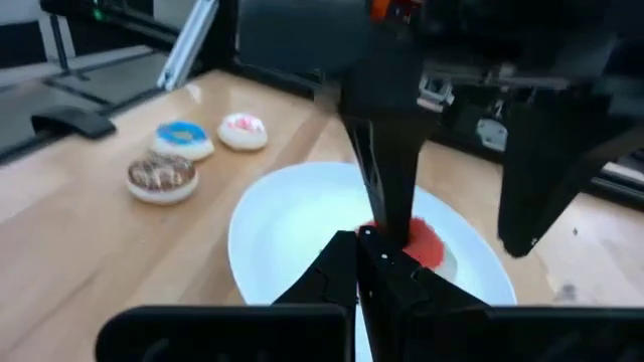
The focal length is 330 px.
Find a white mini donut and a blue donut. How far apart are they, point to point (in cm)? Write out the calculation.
White mini donut: pixel (243, 135), depth ≈ 32.0 cm
Blue donut: pixel (168, 130), depth ≈ 28.1 cm
Gap across the image ≈ 5.5 cm
Depth gap = 32.0 − 28.1 = 3.9 cm
Total distance = √(gap across the image² + depth gap²) = √(5.5² + 3.9²) = 6.7 cm
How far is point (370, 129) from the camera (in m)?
0.111
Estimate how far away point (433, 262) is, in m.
0.126
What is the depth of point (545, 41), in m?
0.102
